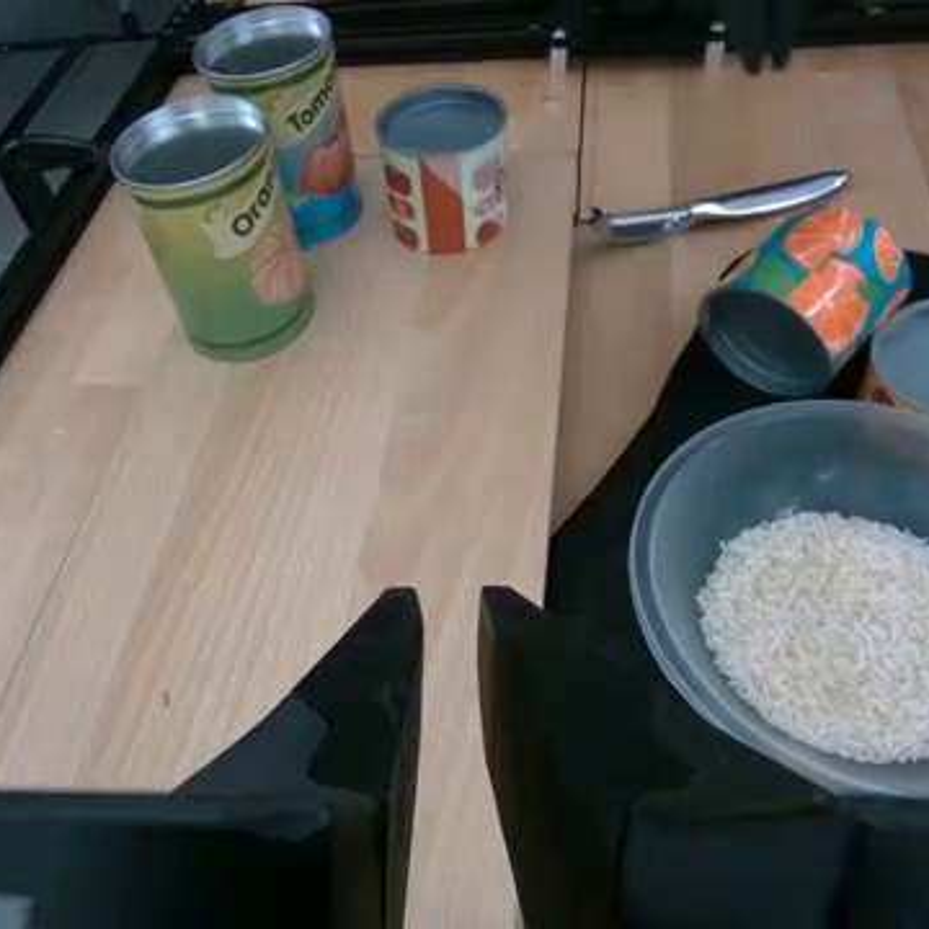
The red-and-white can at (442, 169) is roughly 5.8 cm across.
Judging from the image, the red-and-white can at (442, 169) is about 8.2 cm long.
